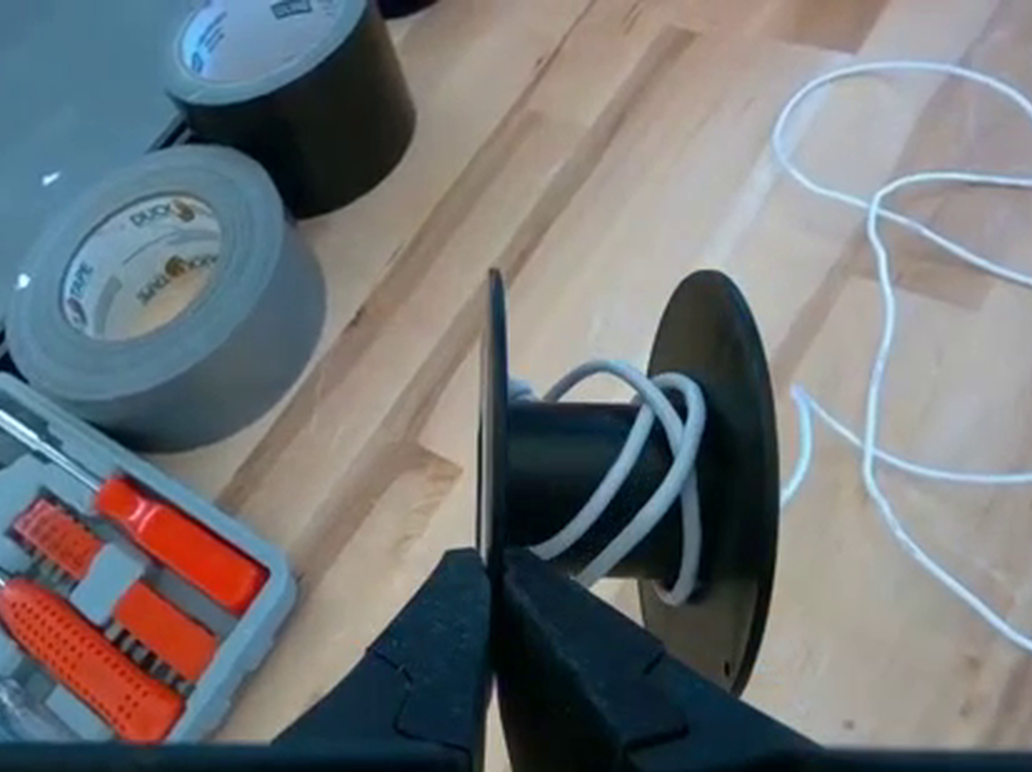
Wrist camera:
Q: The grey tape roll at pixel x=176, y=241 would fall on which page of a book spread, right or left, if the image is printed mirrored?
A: Right
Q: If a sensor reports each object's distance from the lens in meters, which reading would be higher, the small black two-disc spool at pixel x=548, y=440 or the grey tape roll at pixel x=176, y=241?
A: The grey tape roll
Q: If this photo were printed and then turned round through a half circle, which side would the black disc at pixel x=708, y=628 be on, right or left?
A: Left
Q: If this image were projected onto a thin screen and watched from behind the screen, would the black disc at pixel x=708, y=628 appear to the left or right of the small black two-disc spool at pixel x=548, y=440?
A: Left
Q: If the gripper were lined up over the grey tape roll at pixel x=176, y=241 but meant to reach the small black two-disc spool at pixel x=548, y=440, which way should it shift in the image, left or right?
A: Right
